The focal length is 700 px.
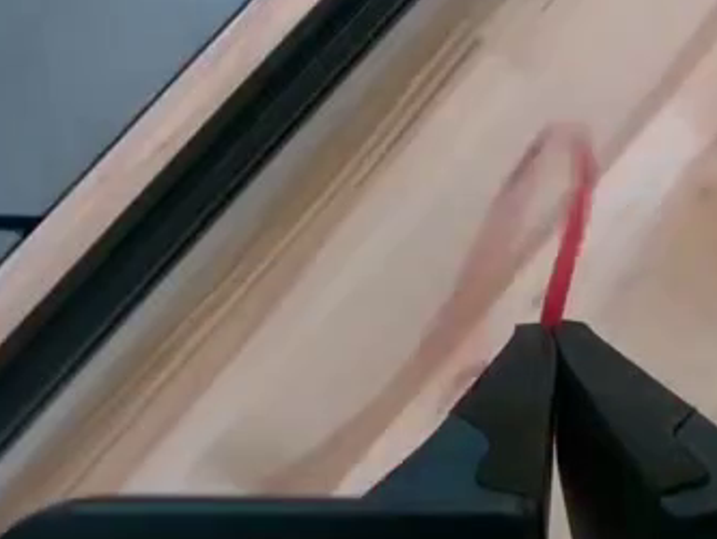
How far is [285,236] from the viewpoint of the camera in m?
0.261

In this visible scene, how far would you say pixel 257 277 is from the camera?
0.859 ft

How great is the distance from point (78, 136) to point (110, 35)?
169 mm

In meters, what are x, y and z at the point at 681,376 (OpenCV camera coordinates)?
(0.119, 0.040, 0.244)

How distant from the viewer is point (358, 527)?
36mm

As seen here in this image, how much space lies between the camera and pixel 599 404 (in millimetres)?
74

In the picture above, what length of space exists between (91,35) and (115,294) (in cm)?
104.8

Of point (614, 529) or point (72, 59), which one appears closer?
point (614, 529)

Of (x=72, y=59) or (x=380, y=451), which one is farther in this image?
(x=72, y=59)

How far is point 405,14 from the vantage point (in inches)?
10.18

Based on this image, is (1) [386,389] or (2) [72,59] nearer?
(1) [386,389]

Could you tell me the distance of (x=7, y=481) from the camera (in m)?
0.270

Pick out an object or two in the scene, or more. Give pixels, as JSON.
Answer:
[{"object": "red rubber band", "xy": [567, 242]}]

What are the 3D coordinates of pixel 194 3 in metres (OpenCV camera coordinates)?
(-0.255, -0.426, 1.162)

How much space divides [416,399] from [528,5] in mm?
153

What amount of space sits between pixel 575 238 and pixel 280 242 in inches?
4.24

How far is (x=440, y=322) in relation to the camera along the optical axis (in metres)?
0.254

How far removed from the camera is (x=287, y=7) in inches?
9.81
